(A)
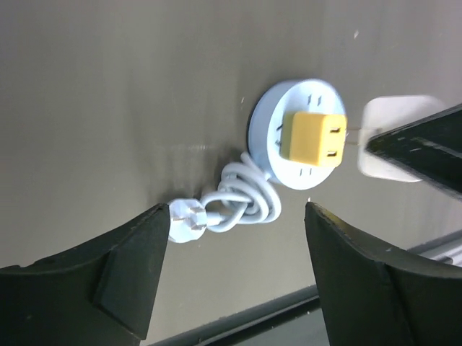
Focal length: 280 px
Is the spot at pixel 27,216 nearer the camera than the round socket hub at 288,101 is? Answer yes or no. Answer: Yes
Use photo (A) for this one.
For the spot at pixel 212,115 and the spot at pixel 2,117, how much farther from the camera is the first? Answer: Approximately 3 in
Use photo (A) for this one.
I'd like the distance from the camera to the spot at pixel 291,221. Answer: Approximately 12 in
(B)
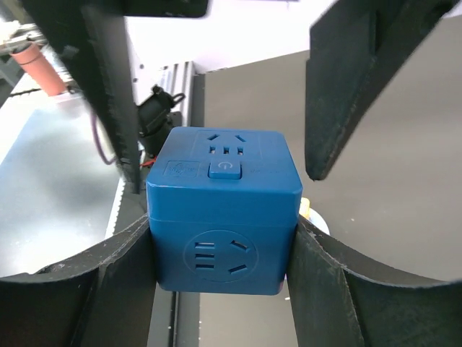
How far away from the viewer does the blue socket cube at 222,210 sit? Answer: Approximately 4 in
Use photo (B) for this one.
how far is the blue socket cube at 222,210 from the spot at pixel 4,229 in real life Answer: Approximately 24 in
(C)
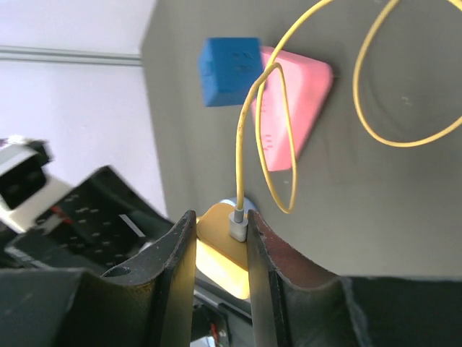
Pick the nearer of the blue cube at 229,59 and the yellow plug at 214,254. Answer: The yellow plug
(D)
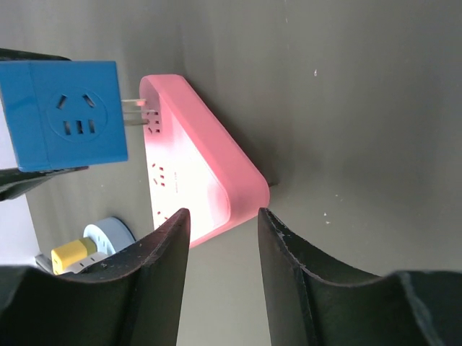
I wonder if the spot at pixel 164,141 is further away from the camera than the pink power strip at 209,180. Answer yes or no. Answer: Yes
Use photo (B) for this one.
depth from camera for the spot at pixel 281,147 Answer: Approximately 5 in
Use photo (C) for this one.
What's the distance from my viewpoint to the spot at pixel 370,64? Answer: Approximately 9 in
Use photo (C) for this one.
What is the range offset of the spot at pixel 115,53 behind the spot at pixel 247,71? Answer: Approximately 24 in
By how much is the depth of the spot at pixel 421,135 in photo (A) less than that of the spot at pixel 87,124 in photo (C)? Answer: 27 in
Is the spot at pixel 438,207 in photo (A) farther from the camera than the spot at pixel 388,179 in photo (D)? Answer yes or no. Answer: Yes
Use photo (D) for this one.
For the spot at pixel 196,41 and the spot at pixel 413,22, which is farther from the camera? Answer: The spot at pixel 196,41
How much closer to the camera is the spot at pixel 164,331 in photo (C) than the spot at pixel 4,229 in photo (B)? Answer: 19 in
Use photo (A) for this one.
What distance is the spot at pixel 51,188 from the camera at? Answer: Approximately 8 in
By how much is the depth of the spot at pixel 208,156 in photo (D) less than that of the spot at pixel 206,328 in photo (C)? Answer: 18 in
